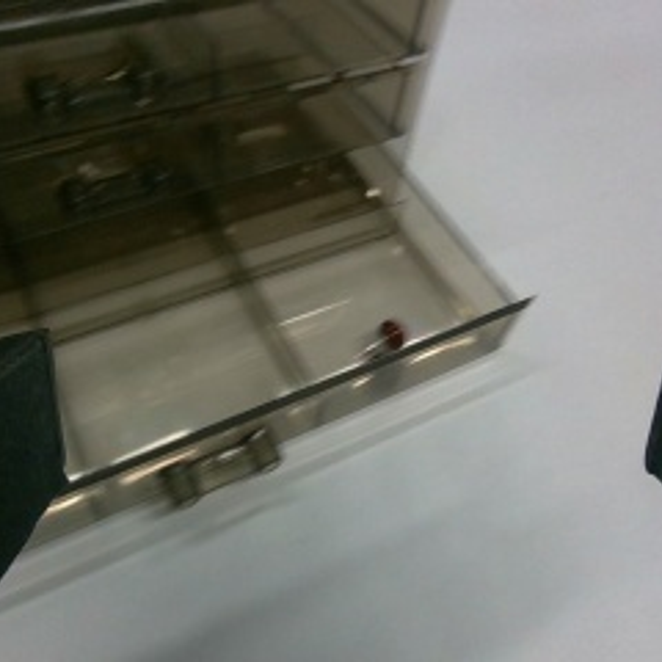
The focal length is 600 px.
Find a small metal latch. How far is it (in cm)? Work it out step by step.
Position in the image: (194, 475)
Edge pixels: (166, 491), (276, 446)
Apparent size = sqrt((276 - 166)**2 + (491 - 446)**2) = 119 px
True size ~ 3.4 cm
Distance = focal length * true size / apparent size = 600 * 3.4 / 119 = 17.1 cm
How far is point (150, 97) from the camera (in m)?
0.166
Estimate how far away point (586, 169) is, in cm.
29.2
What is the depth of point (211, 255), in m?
0.238
